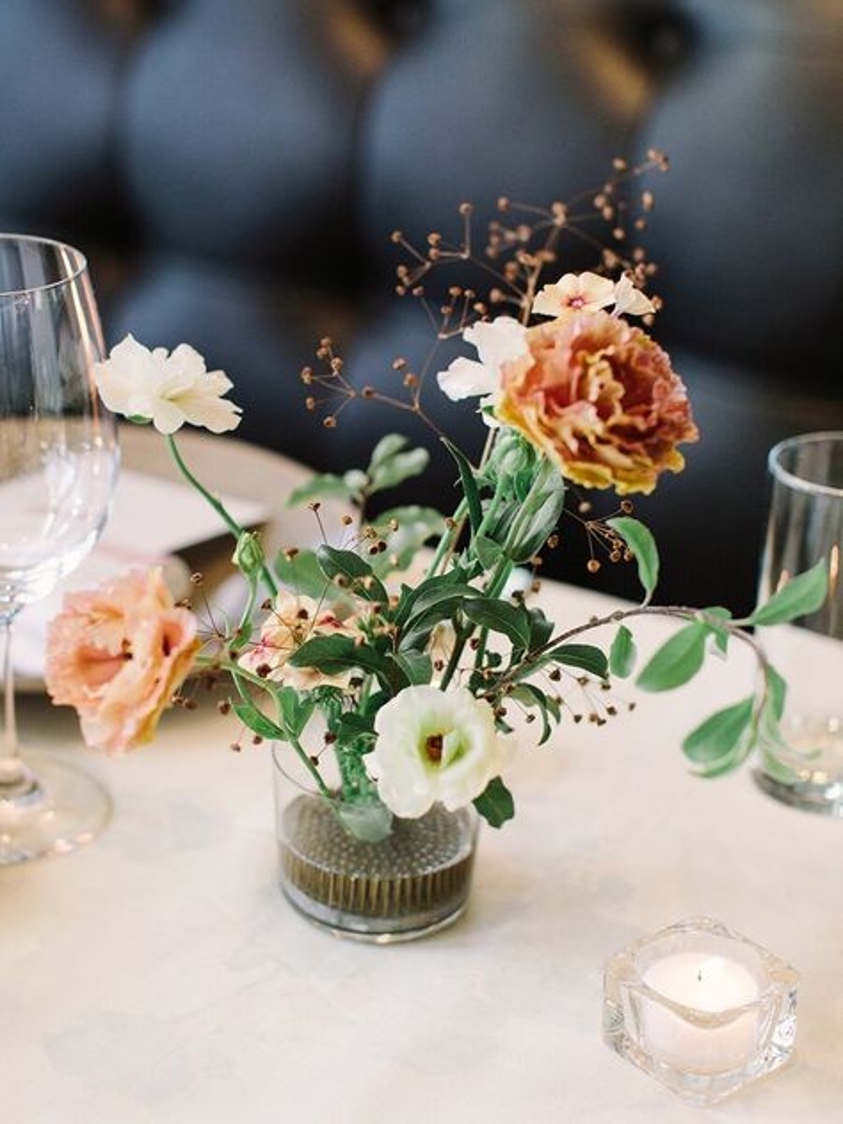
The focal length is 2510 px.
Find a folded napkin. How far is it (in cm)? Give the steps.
Pixel: (130, 546)
Edge pixels: (13, 644), (230, 497)
Size in pixels = √((230 - 13)² + (644 - 497)²) = 262 px
Real size ≈ 13.2 cm
Distance = focal length · real size / size in pixels = 2510 · 13.2 / 262 = 126.5 cm
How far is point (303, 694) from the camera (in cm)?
93.2
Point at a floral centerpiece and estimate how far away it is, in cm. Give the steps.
Pixel: (449, 612)
Edge pixels: (283, 879), (662, 159)
Size in pixels = √((662 - 283)² + (879 - 159)²) = 814 px
Real size ≈ 29.5 cm
Distance = focal length · real size / size in pixels = 2510 · 29.5 / 814 = 91.0 cm
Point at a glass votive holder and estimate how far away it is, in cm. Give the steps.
Pixel: (699, 1009)
Edge pixels: (603, 986), (794, 1032)
Size in pixels = √((794 - 603)² + (1032 - 986)²) = 196 px
Real size ≈ 7.1 cm
Distance = focal length · real size / size in pixels = 2510 · 7.1 / 196 = 90.9 cm
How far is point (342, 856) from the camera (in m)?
0.982
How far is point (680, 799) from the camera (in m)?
1.092
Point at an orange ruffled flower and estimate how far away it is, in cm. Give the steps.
Pixel: (598, 402)
Edge pixels: (527, 345), (683, 465)
Size in pixels = √((683 - 527)² + (465 - 345)²) = 197 px
Real size ≈ 6.5 cm
Distance = focal length · real size / size in pixels = 2510 · 6.5 / 197 = 82.8 cm
